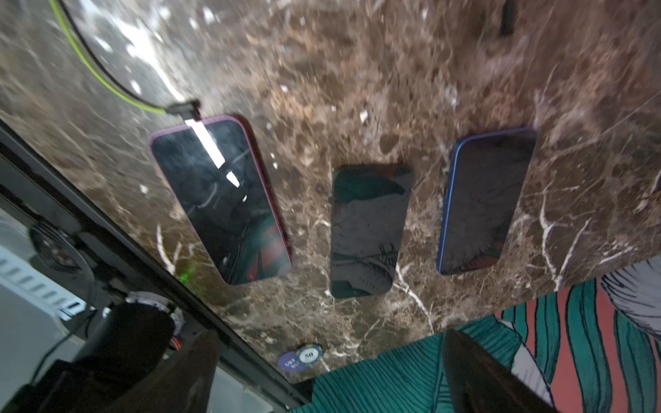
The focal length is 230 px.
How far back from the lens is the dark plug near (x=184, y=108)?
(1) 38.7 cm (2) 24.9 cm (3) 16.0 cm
3
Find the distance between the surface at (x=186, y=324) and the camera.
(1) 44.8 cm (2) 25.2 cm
2
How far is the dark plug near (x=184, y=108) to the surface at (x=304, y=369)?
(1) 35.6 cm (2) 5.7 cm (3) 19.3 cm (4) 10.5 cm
1
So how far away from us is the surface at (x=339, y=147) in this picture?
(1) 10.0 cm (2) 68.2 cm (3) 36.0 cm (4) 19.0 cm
4
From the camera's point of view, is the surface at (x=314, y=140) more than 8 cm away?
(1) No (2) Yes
2
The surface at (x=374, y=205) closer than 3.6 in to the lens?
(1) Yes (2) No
2
